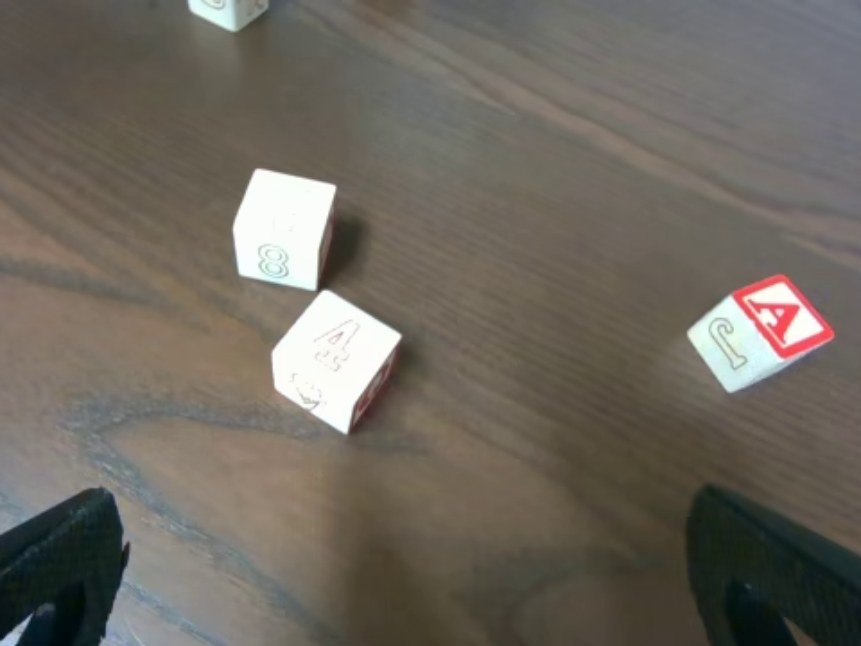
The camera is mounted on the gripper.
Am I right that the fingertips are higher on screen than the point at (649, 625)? Yes
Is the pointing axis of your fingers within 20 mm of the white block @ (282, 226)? No
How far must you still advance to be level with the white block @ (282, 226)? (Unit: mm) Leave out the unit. 119
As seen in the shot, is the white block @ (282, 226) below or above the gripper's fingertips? Above
